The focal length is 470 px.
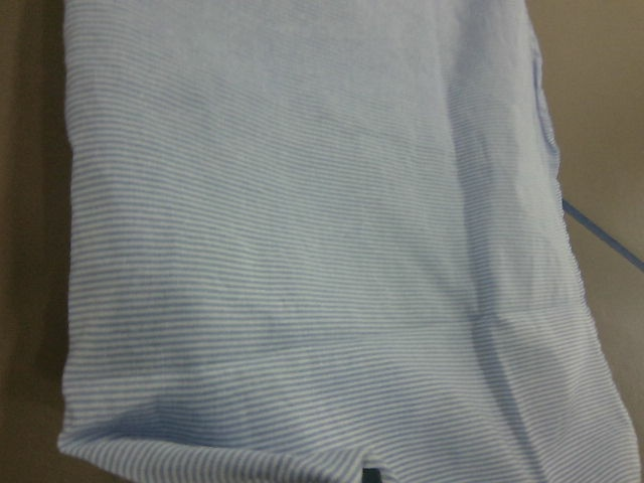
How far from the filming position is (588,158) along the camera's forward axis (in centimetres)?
43.9

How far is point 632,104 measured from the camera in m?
0.512

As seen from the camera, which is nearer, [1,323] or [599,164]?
[1,323]

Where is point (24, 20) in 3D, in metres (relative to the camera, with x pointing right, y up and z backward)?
(-0.118, 0.088, -0.184)

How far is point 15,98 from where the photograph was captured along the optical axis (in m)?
0.179

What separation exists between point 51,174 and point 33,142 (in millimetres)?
14

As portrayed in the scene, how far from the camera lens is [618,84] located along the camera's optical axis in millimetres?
499

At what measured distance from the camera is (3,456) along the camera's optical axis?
0.165 metres

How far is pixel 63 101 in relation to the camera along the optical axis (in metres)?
0.187

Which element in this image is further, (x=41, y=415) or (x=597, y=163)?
(x=597, y=163)

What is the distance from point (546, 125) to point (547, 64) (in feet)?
0.298

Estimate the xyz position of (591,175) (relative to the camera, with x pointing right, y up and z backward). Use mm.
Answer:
(252, 64, -438)

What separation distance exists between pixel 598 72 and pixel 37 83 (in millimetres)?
502

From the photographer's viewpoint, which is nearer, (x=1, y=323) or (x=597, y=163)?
(x=1, y=323)

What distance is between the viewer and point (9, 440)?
0.167m

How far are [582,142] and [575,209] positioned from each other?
74mm

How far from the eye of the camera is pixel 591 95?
460mm

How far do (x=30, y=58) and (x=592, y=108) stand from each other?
18.59 inches

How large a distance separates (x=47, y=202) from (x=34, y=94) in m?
0.043

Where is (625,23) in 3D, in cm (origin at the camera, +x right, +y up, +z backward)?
(34.7, 25.3, -53.2)

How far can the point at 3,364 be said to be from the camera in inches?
6.64
